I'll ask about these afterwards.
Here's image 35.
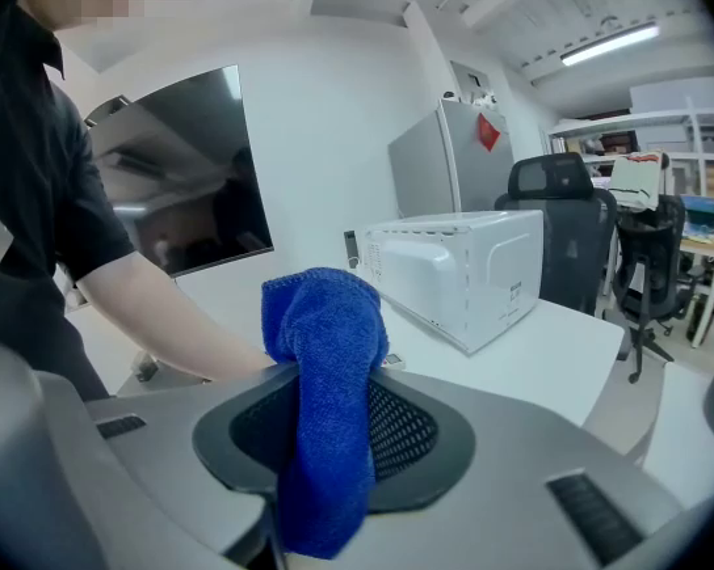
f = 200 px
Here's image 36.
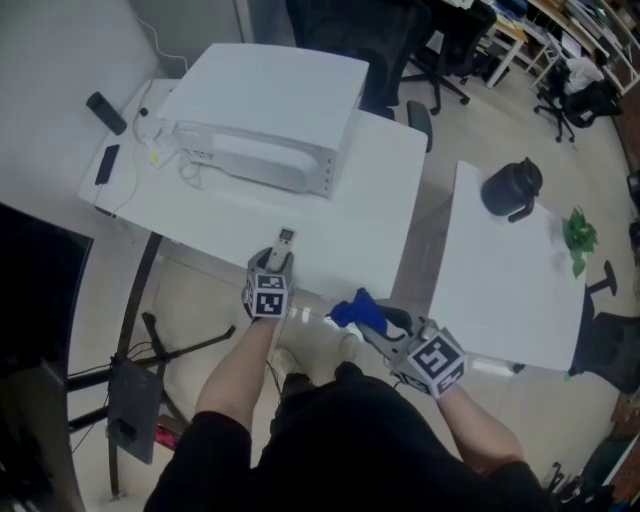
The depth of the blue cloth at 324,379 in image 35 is 9 centimeters.
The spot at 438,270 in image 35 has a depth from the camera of 35 centimeters.
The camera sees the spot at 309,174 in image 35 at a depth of 104 centimeters.
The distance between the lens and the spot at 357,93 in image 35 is 96 centimeters.
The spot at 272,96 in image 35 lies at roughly 82 centimeters from the camera.
